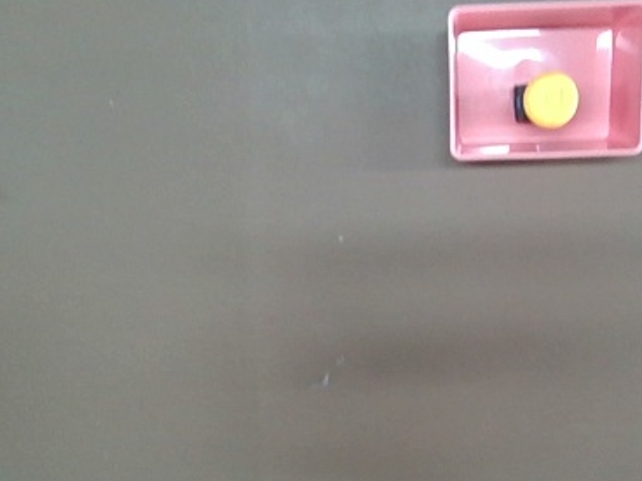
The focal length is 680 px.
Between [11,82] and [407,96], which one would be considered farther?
[11,82]

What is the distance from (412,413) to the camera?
2.037 ft

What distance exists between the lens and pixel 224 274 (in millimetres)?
625

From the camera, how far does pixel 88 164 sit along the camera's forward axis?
62.7 centimetres

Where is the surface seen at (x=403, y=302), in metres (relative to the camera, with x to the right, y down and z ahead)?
(0.076, 0.056, 0.604)

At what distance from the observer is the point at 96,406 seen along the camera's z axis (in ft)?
2.197

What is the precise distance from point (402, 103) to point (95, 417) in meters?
0.419

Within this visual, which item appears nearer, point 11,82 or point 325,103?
point 325,103

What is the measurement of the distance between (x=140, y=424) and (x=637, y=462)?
0.478 metres

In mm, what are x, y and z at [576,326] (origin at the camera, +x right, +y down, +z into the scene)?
(230, 77, 583)

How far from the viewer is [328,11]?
57.2 cm

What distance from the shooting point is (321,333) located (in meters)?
0.621

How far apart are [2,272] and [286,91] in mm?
318

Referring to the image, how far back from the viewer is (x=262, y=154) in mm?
601

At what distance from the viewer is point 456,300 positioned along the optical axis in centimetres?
59.6

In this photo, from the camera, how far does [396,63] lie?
570 mm

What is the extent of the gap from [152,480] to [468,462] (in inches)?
12.29

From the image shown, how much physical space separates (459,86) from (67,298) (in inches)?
16.01

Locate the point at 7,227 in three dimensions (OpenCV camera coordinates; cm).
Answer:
(-28.4, -1.1, 65.0)

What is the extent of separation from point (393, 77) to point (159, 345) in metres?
0.326

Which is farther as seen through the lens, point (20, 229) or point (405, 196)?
point (20, 229)
